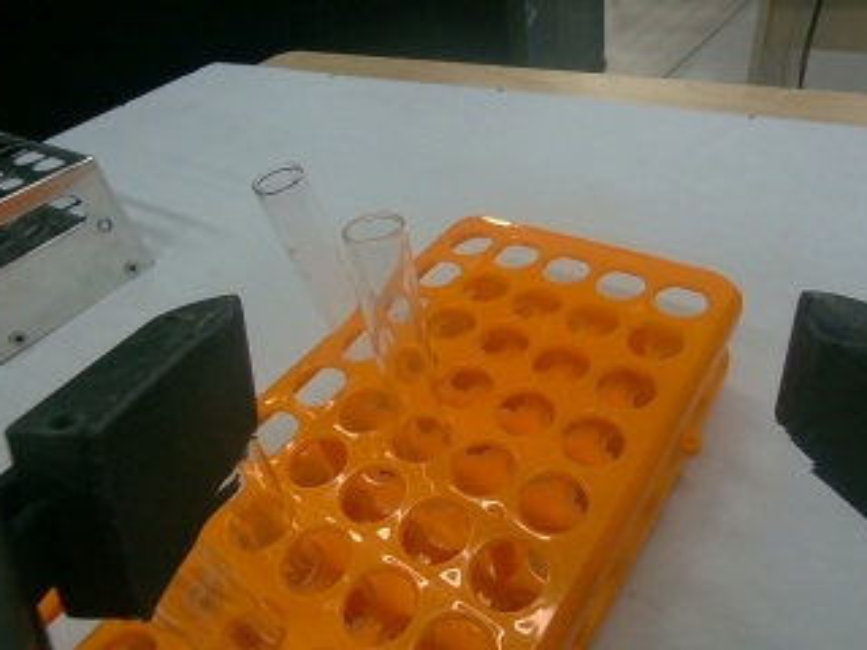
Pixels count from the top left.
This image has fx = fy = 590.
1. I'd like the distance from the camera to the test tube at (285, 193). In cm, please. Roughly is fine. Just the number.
17
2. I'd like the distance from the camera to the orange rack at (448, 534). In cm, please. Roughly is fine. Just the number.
16
